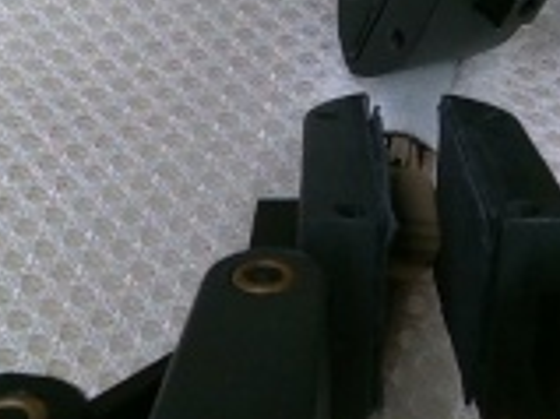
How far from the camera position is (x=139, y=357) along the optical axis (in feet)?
0.343

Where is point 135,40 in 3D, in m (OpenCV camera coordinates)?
(-0.022, -0.027, 0.120)

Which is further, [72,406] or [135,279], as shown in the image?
[135,279]

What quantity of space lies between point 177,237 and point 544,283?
5.5 centimetres

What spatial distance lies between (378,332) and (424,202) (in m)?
0.023

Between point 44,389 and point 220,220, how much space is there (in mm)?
49

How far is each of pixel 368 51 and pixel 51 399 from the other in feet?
0.211

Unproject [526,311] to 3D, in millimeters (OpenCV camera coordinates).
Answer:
(24, 10, 74)

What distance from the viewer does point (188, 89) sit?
0.390 feet

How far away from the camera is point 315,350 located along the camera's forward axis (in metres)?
0.061

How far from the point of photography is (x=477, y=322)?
77 mm

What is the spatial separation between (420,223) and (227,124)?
0.038 m

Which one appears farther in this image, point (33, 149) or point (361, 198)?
point (33, 149)

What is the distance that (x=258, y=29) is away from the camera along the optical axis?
0.396ft

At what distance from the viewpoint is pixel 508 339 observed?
7.5 cm

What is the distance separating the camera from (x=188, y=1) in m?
0.122

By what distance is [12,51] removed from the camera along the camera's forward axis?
120mm

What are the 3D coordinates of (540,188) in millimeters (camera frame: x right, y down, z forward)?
(26, -2, 75)

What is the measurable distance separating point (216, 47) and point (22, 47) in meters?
0.030

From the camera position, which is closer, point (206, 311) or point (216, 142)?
point (206, 311)

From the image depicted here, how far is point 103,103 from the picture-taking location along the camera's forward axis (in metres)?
0.117
